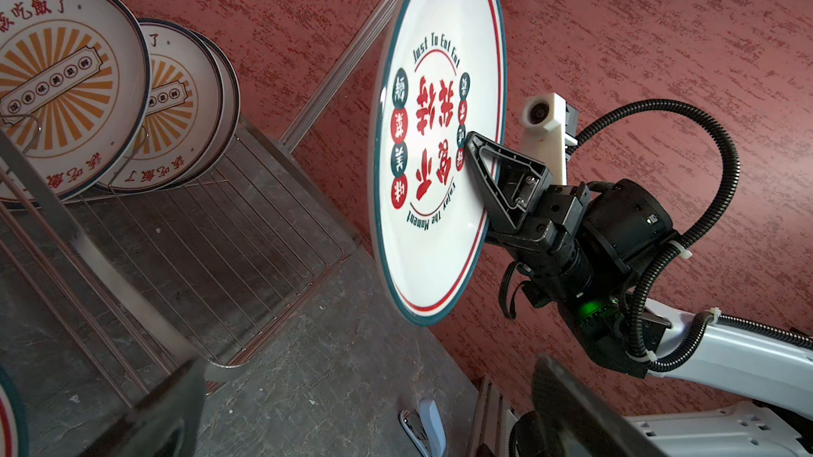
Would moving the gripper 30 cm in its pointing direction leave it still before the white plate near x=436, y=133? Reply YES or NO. NO
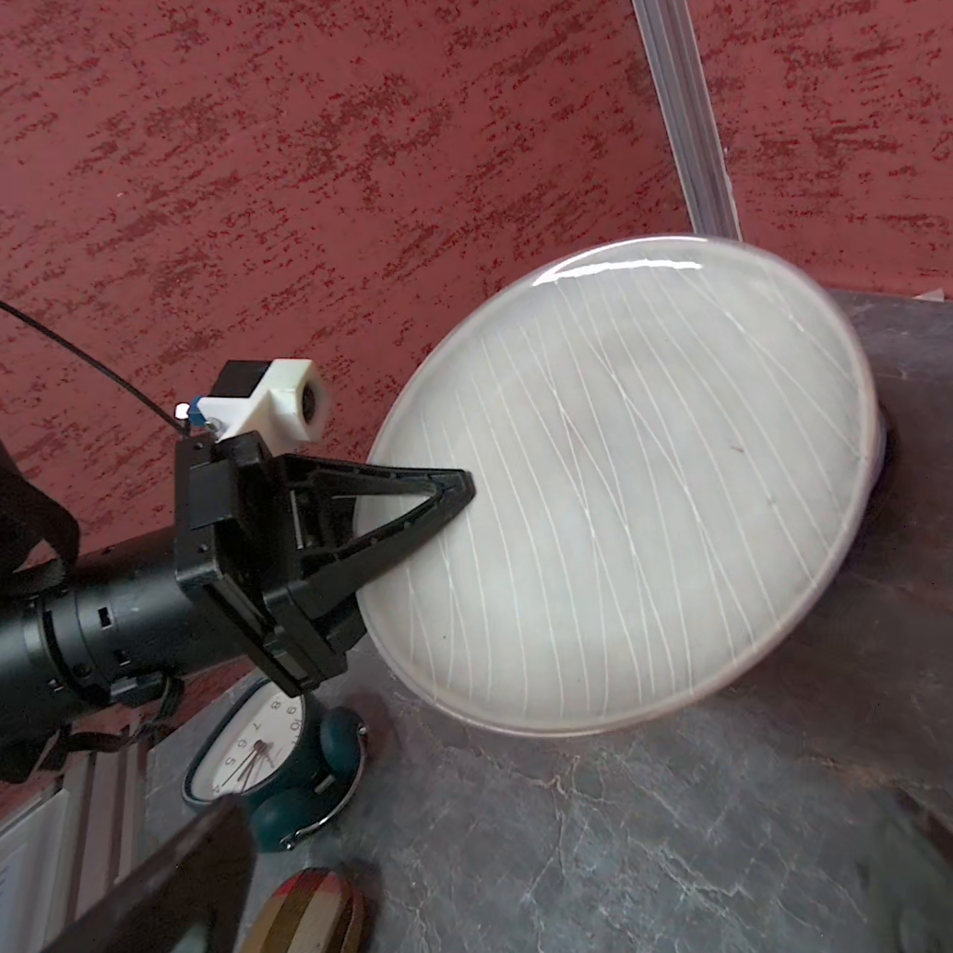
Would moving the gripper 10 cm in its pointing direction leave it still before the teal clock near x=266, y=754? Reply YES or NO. YES
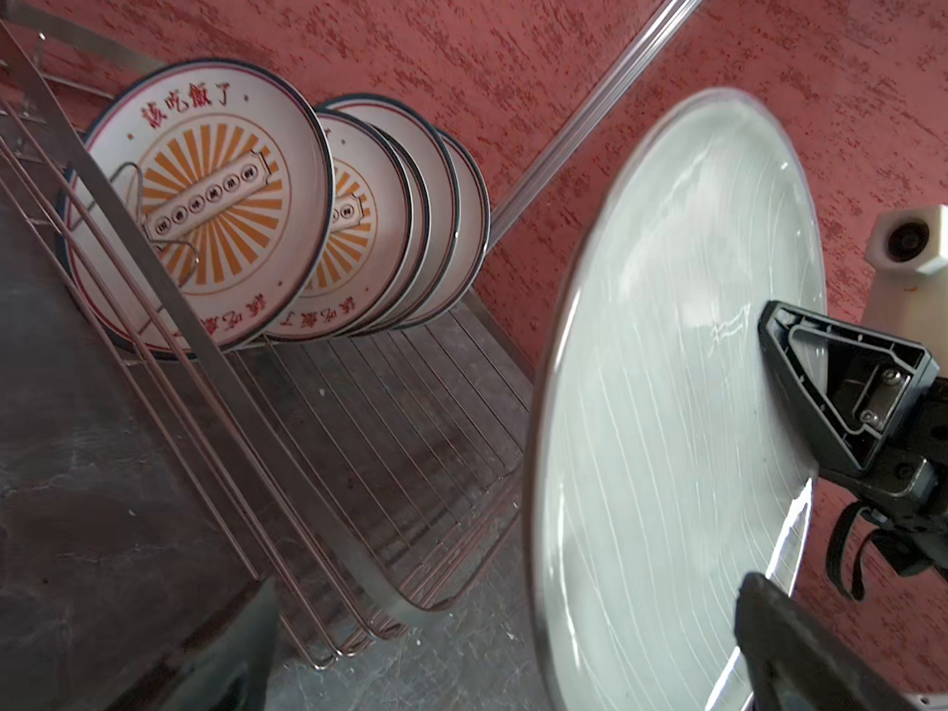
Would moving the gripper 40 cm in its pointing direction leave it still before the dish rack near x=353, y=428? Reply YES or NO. NO
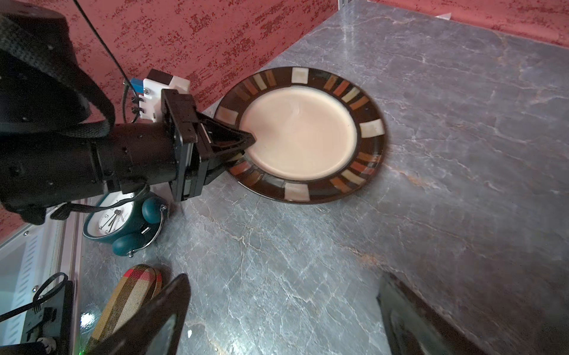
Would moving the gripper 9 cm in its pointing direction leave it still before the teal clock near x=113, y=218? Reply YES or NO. YES
